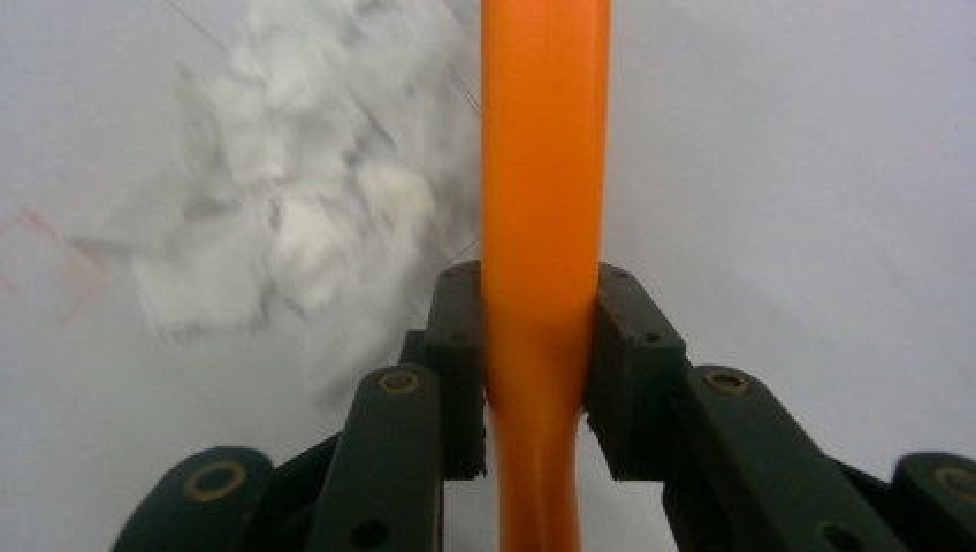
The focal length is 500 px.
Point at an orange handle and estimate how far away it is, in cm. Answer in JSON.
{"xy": [544, 35], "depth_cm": 8.0}
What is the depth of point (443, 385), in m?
0.077
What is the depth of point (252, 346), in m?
0.162
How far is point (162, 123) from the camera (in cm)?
18.2
